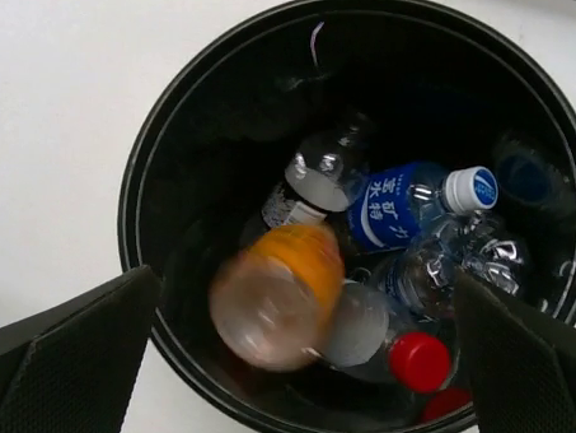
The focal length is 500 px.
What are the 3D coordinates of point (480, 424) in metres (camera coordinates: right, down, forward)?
(0.048, 0.052, 0.120)

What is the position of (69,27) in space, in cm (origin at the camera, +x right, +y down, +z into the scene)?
(-27.3, -23.7, 64.4)

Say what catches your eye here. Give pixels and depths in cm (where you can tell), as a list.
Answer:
- round black plastic bin (363, 1): 27.4 cm
- clear plastic bottles (407, 196)
- stubby orange plastic bottle (274, 305): 29.7 cm

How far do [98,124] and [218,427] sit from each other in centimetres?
36.4

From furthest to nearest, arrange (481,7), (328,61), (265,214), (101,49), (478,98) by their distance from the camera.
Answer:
(101,49), (481,7), (265,214), (328,61), (478,98)

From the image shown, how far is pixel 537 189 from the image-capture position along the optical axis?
274 millimetres

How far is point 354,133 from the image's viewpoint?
14.07 inches

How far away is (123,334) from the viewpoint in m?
0.129

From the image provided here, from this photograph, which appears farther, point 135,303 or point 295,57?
point 295,57

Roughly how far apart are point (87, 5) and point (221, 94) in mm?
453

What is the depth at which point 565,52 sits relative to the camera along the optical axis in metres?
0.534

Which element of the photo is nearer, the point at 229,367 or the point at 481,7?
the point at 229,367

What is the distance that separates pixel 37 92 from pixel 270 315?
484 millimetres

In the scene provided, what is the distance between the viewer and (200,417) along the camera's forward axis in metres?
0.484

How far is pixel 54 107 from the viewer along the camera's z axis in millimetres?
611

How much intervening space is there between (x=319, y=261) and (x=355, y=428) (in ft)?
0.368

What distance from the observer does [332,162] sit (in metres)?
0.353

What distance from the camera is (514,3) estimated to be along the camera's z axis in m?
0.561
